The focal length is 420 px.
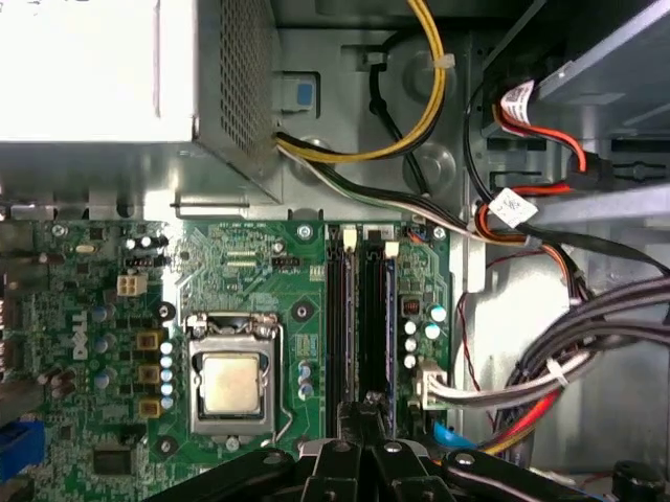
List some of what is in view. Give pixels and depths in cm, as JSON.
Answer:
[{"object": "motherboard", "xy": [251, 271], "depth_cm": 22.7}, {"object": "processor socket", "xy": [231, 381], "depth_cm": 22.2}, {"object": "white latches", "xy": [350, 240], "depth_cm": 21.3}]

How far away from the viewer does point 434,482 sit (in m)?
0.085

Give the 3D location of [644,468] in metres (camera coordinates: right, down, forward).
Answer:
(0.171, 0.117, 0.227)

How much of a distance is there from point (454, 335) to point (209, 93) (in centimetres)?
19.5

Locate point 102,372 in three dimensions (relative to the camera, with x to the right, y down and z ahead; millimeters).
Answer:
(-126, 63, 224)

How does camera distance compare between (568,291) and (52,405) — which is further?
(52,405)

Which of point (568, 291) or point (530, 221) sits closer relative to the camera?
point (530, 221)

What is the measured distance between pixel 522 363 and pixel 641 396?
12.6cm

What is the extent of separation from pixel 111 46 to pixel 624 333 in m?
0.189

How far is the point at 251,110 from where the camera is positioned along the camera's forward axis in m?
0.145

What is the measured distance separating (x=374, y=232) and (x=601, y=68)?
0.113m

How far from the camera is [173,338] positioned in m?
0.226

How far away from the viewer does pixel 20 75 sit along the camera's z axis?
0.268ft

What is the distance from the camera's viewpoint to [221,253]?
0.742ft

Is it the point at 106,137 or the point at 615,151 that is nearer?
the point at 106,137

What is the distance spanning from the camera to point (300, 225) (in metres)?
0.226

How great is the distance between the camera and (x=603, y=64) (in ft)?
0.442

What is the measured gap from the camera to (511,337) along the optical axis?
0.245m
